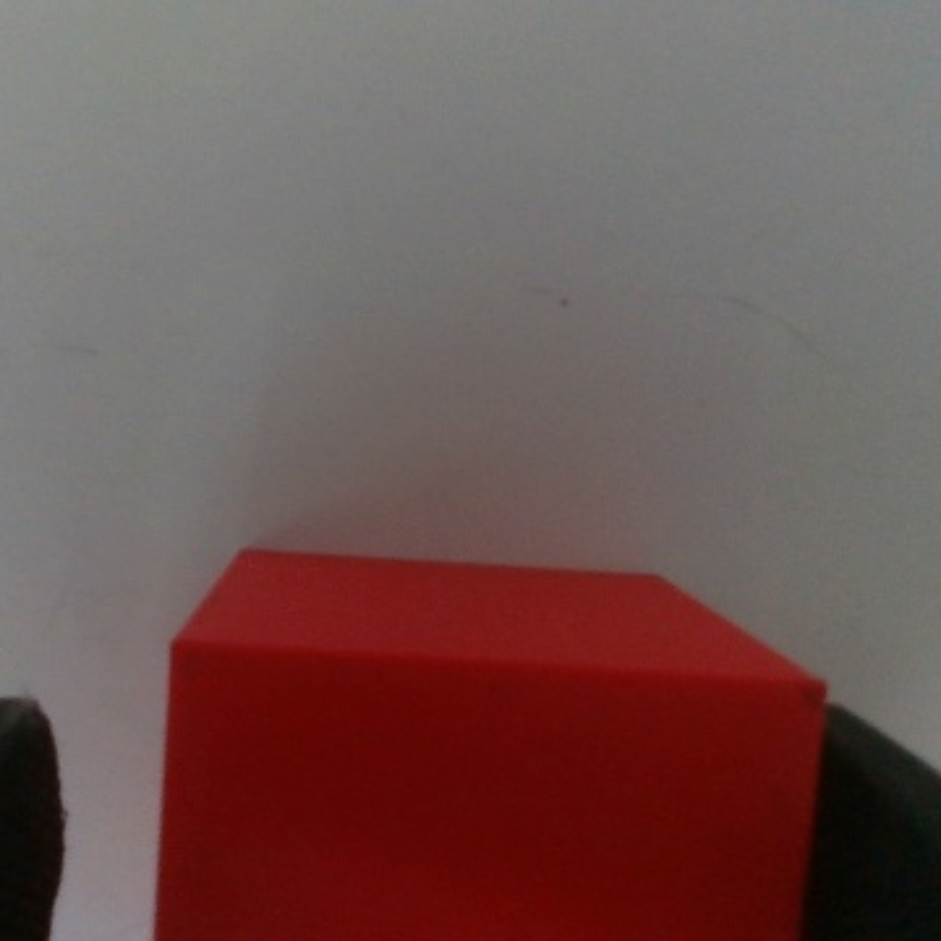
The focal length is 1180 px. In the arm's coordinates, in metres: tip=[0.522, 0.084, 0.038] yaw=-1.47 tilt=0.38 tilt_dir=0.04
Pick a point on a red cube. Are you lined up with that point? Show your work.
Red cube: at (492, 754)
Spot straight below the gripper: (406, 795)
Gap right in the picture ~ 0.005 m
Gap up in the picture ~ 0.010 m
Picture right, in the arm's axes = (cos(yaw), sin(yaw)) = (cos(-1.47), sin(-1.47)) = (0.101, -0.995)
Picture up, in the arm's axes = (-sin(yaw), cos(yaw)) = (0.995, 0.101)
Move = gap right * picture right + gap up * picture up = 0.005 * (0.101, -0.995) + 0.010 * (0.995, 0.101) = (0.010, -0.004) m
New position = tip + move = (0.522, 0.084) + (0.010, -0.004) = (0.532, 0.080) m
Length of the move = sqrt(0.010**2 + (-0.004)**2) = 0.011 m
Lined up (within 0.02 m)? 0.011 < 0.02, so yes
